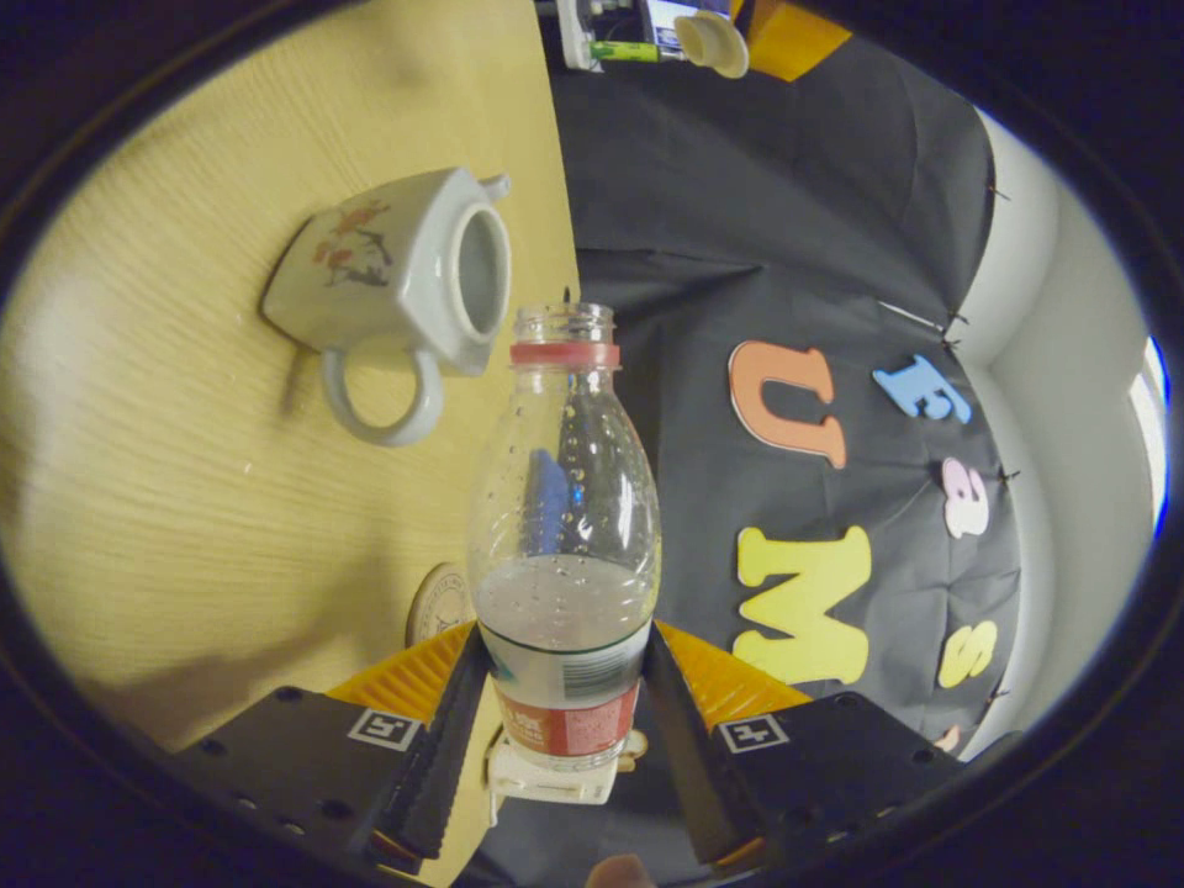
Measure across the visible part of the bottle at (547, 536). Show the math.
Real span ≈ 5.3 cm
Opposite edges: (469, 536), (659, 536)
Span in pixels = 659 − 469 = 190 px
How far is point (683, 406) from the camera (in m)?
0.78
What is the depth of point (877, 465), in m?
0.73
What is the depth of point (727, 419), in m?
0.77
